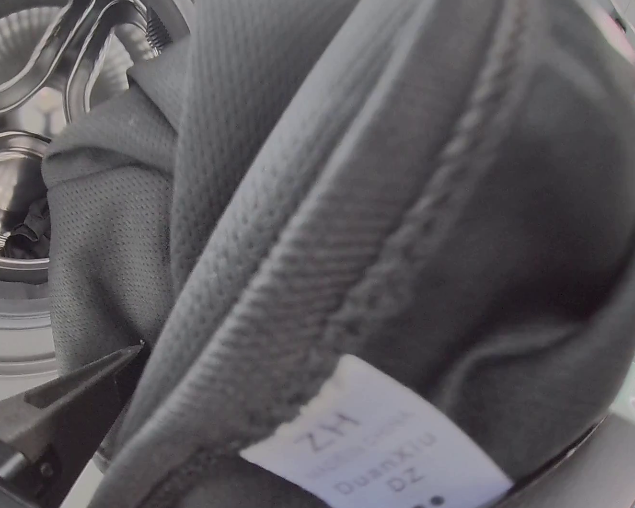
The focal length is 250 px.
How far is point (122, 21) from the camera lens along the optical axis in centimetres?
22.6

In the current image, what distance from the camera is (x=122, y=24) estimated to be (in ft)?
0.75

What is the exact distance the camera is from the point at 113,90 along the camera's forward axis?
276 mm

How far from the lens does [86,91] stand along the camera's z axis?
0.23 metres

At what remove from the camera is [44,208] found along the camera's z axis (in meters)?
0.21

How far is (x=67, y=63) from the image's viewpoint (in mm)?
184

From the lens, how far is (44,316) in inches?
5.23

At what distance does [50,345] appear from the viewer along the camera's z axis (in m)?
0.14
